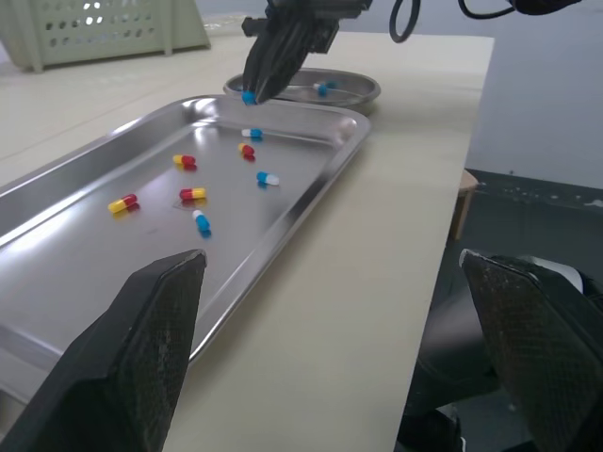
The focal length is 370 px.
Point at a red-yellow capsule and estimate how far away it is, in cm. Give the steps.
Position in the image: (128, 200)
Endpoints: (109, 210), (136, 196)
Span in the image = sqrt((136 - 109)^2 + (210 - 196)^2) = 30 px
Real span: about 2.0 cm
Depth = focal length * real span / span in the image = 370 * 2.0 / 30 = 24.7 cm
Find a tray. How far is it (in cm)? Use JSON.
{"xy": [70, 254], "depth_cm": 23.0}
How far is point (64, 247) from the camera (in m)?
0.236
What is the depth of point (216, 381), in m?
0.158
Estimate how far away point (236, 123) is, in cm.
37.7
